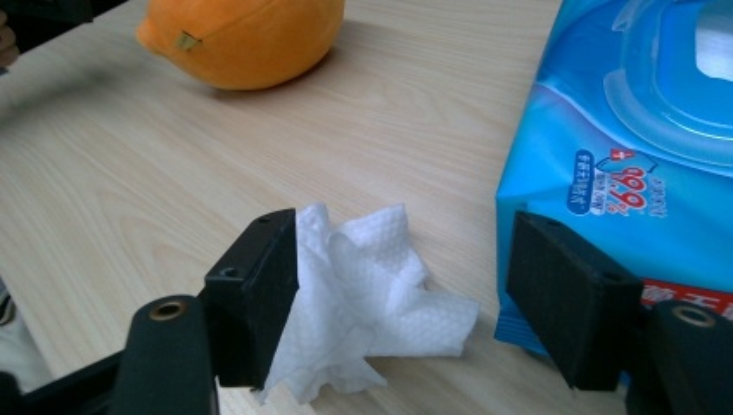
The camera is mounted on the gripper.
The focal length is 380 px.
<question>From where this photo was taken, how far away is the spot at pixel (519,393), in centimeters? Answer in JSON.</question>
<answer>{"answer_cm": 13.3}</answer>
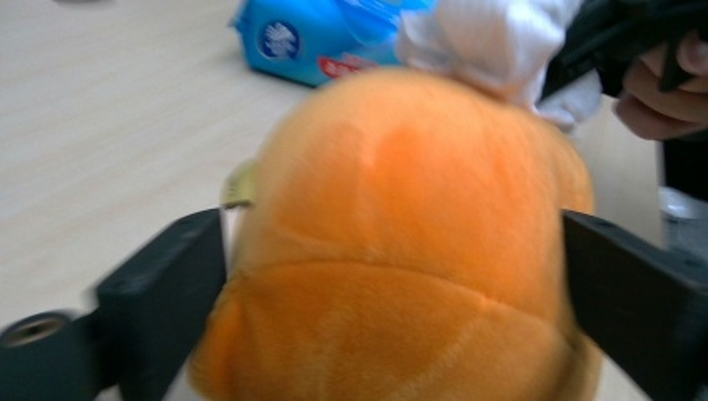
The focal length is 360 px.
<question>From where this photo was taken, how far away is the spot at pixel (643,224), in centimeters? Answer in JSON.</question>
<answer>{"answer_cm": 23.7}</answer>
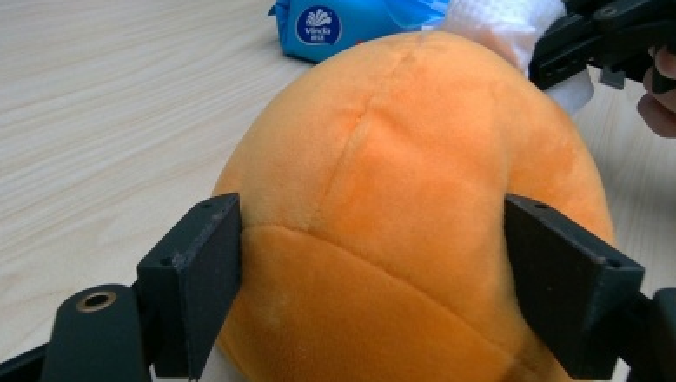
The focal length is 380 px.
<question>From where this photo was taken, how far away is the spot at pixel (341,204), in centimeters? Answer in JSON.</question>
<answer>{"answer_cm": 7.5}</answer>
